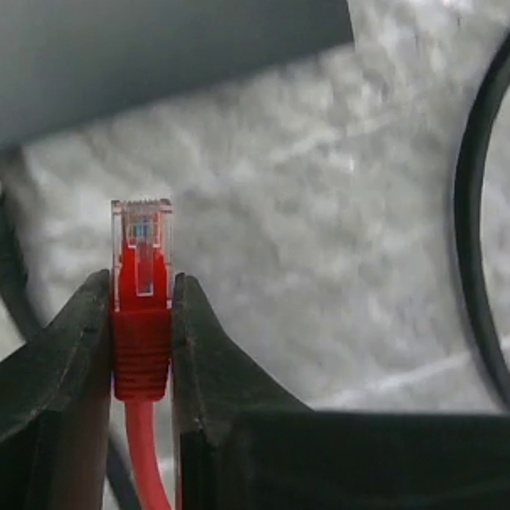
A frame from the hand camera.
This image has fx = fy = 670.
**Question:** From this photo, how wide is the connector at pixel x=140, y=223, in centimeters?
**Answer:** 1.1

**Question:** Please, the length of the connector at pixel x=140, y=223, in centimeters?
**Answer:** 4.1

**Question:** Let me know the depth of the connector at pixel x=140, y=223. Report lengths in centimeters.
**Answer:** 12.6

